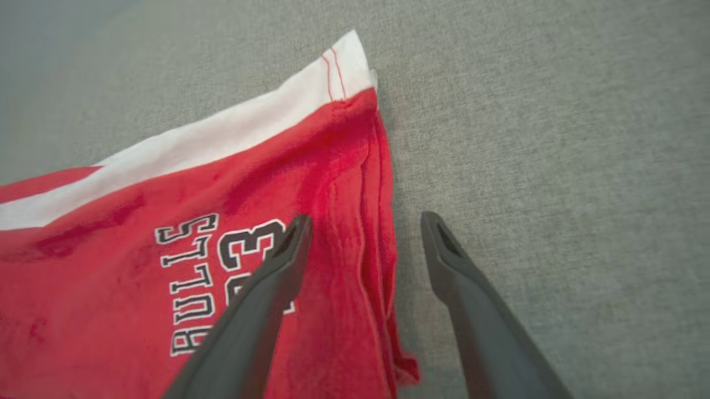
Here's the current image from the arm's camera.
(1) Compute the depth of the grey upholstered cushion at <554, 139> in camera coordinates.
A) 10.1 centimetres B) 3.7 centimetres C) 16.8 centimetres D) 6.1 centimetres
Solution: A) 10.1 centimetres
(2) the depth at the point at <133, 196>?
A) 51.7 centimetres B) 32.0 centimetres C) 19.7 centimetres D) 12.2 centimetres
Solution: D) 12.2 centimetres
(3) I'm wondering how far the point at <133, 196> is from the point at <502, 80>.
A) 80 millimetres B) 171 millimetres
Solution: B) 171 millimetres
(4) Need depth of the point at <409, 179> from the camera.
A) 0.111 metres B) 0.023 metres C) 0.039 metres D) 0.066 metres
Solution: A) 0.111 metres
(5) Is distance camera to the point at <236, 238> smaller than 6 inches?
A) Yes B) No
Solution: A) Yes
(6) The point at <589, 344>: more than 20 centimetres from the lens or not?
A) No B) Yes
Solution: A) No
